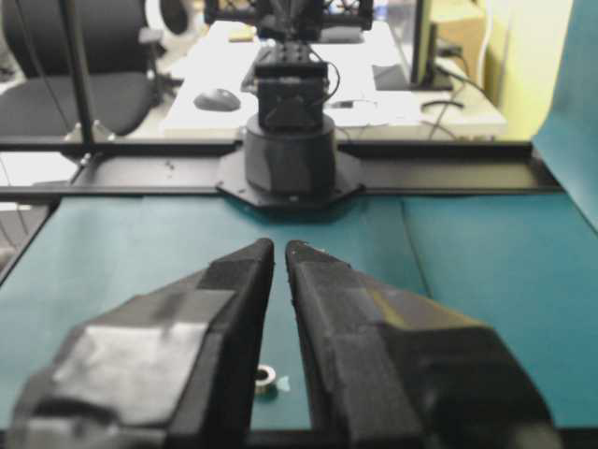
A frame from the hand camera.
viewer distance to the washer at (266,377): 51.6 centimeters
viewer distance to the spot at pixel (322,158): 75.5 centimeters
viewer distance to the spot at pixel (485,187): 81.7 centimeters
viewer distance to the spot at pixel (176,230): 75.2 centimeters
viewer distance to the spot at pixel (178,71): 243.8 centimeters
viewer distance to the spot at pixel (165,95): 236.6 centimeters
